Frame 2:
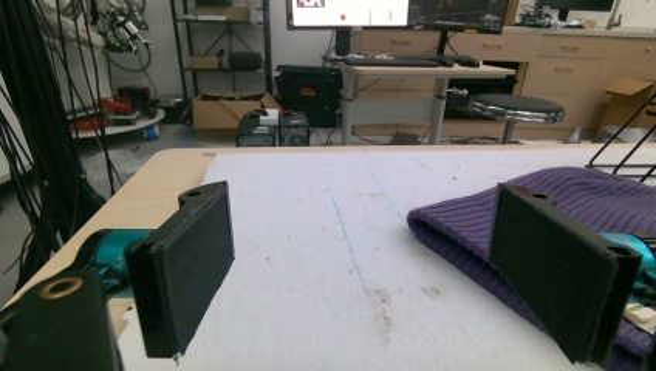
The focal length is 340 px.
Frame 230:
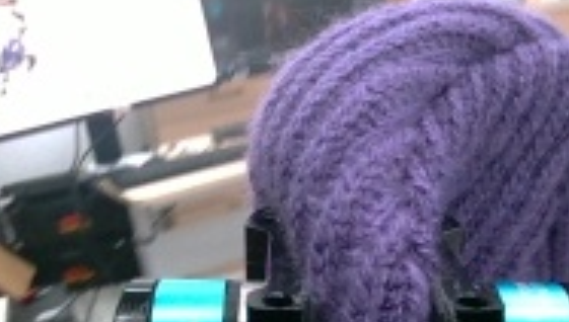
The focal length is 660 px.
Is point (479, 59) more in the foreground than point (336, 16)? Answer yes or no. yes
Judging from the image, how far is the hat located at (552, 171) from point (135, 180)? 145.6 centimeters
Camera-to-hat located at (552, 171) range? 9.6 centimeters
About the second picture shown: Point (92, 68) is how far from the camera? 163.1 centimeters
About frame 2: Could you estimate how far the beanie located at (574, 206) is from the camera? 28.9 centimeters
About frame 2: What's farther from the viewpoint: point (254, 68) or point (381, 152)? point (254, 68)
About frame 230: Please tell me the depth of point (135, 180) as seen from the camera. 150.2 centimeters
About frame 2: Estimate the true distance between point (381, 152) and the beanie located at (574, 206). 22.4 centimeters
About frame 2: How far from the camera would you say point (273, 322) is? 18.8 centimeters
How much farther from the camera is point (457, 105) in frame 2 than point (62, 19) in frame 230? 97.3 centimeters
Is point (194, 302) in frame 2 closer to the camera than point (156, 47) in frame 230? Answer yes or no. yes
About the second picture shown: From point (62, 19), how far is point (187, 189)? 54.1 centimeters
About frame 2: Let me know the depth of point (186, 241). 7.2 centimeters
